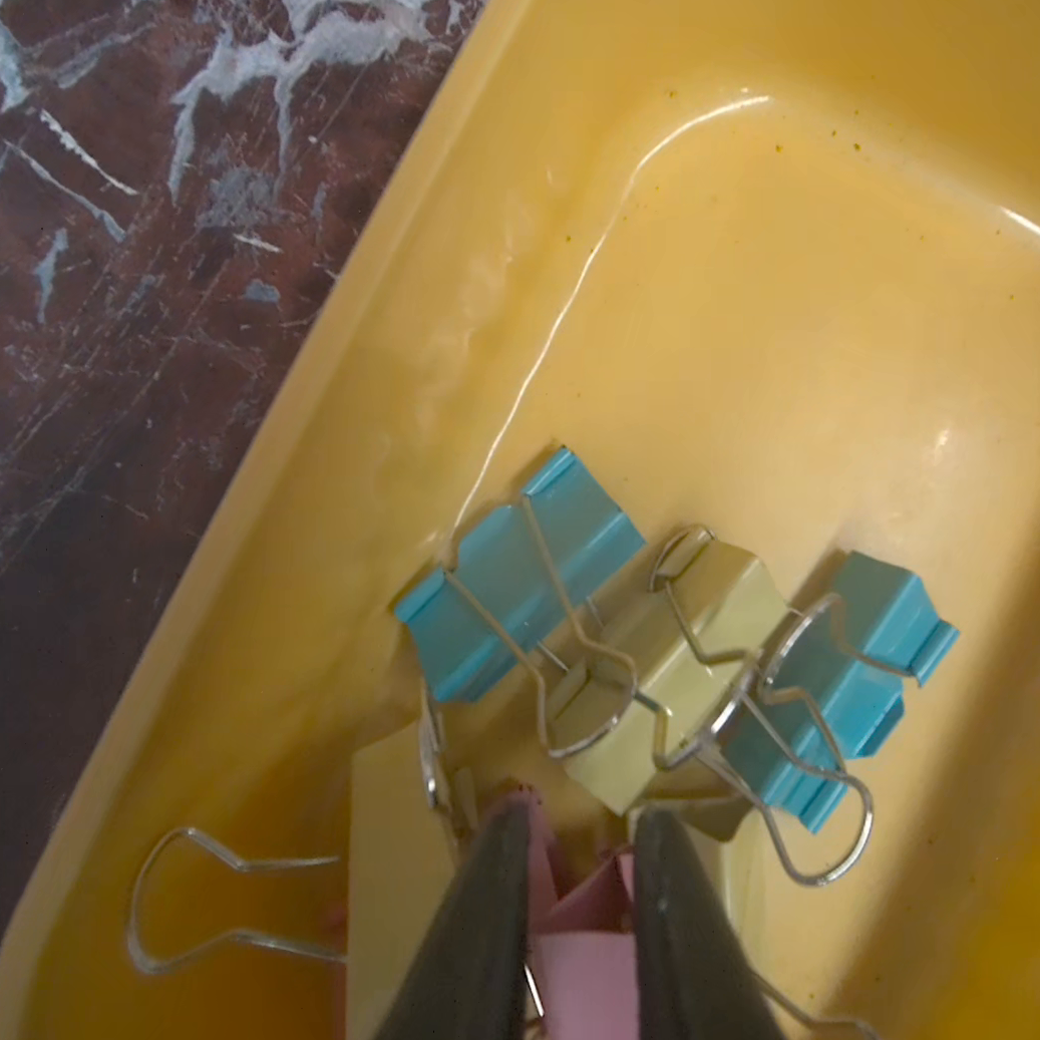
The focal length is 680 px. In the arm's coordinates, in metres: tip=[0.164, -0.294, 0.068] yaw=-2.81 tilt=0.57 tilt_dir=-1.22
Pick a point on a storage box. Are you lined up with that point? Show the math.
Storage box: at (921, 210)
Where the gripper would land: (581, 775)
Gap right in the picture ~ 0.080 m
Gap up in the picture ~ 0.111 m
Picture right, in the arm's axes = (cos(yaw), sin(yaw)) = (cos(-2.81), sin(-2.81)) = (-0.946, -0.326)
Picture up, in the arm's axes = (-sin(yaw), cos(yaw)) = (0.326, -0.946)
Move = gap right * picture right + gap up * picture up = 0.080 * (-0.946, -0.326) + 0.111 * (0.326, -0.946) = (-0.039, -0.131) m
Goal = tip + move = (0.164, -0.294) + (-0.039, -0.131) = (0.125, -0.425) m
Distance to move = sqrt((-0.039)**2 + (-0.131)**2) = 0.137 m
Lined up (within 0.02 m)? 0.137 >= 0.02, so no
